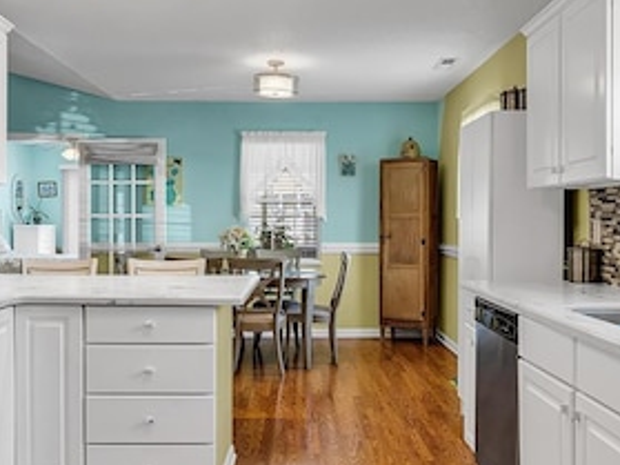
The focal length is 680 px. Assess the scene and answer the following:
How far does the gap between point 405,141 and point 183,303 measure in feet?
15.2

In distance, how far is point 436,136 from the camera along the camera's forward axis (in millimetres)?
6971

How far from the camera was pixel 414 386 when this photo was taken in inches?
190

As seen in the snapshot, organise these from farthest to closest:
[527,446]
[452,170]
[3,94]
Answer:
[452,170] > [3,94] > [527,446]

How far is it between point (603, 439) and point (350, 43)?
3.47 m

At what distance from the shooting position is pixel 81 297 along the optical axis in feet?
8.62

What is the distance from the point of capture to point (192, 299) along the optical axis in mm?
2610

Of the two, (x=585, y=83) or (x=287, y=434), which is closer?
(x=585, y=83)

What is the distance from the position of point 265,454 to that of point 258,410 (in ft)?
2.58

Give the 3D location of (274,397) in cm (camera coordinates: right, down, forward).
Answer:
(-24, 109, 447)

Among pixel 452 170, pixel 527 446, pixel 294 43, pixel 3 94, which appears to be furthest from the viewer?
pixel 452 170

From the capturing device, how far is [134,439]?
2.64 meters

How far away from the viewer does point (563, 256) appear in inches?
145

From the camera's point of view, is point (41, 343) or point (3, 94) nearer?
point (41, 343)

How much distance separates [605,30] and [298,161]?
4.57m

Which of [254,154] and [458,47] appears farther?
[254,154]

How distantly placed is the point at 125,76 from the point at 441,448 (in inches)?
157

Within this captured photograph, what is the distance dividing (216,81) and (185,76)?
31 cm

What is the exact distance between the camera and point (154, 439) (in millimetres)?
2649

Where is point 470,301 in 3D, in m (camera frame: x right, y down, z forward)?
(0.86, 0.37, 3.70)

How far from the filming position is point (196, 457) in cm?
266

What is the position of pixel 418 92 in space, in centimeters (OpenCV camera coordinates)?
(102, -132, 648)

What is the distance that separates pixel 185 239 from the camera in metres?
6.92
